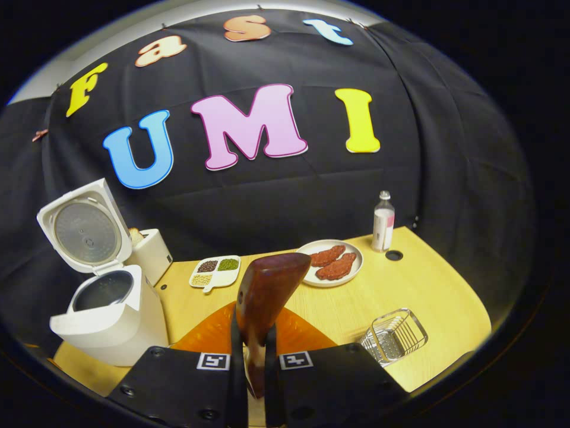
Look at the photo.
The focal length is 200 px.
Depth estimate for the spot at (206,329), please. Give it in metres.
0.083 metres
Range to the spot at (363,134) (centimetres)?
63.3 centimetres
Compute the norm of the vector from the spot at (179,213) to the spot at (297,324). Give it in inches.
26.5 inches
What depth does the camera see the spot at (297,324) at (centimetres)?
9.9 centimetres
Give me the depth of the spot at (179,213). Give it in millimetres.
633 millimetres
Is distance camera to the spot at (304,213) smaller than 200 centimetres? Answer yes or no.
yes
